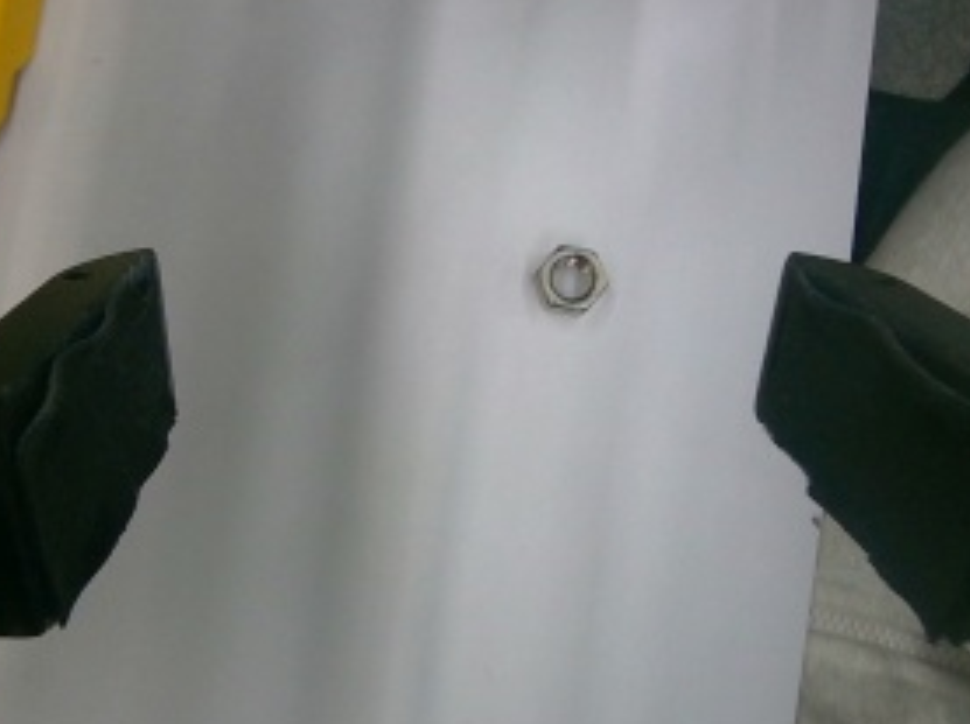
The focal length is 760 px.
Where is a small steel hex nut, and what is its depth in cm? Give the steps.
Pixel: (569, 274)
Edge pixels: (548, 257), (595, 304)
Size in pixels = √((595 - 548)² + (304 - 257)²) = 66 px
True size ≈ 2.2 cm
Distance from the camera = focal length × true size / size in pixels = 760 × 2.2 / 66 = 25.3 cm
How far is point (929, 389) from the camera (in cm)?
7.4
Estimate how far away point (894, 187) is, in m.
0.322
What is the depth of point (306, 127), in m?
0.270
